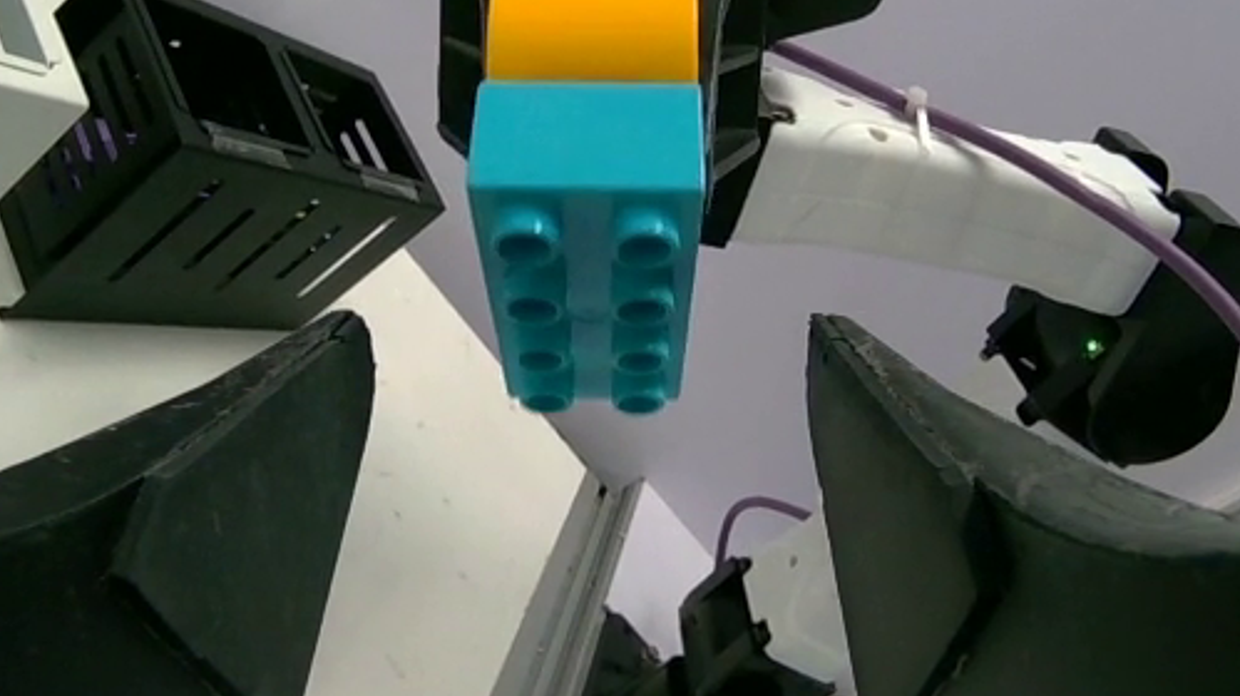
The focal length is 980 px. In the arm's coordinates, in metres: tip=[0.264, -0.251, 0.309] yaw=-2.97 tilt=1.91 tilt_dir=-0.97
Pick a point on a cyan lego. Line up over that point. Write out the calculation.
Cyan lego: pixel (585, 175)
Where the gripper would land: (584, 332)
Gap right in the image ≈ -0.020 m
Gap up in the image ≈ -0.011 m (measured in the arm's xy plane; from this camera angle, the point appears above the landing spot)
Image right, in the arm's axes = (cos(yaw), sin(yaw)) = (cos(-2.97), sin(-2.97)) = (-0.985, -0.171)
Image up, in the arm's axes = (-sin(yaw), cos(yaw)) = (0.171, -0.985)
Move = gap right × image right + gap up × image up = -0.020 × (-0.985, -0.171) + (-0.011) × (0.171, -0.985) = (0.018, 0.014) m
Goal = tip + move = (0.264, -0.251) + (0.018, 0.014) = (0.282, -0.237) m
Length of the move = √(0.018² + 0.014²) = 0.023 m
Lined up to begin with (within 0.02 m)? 0.023 ≥ 0.02, so no
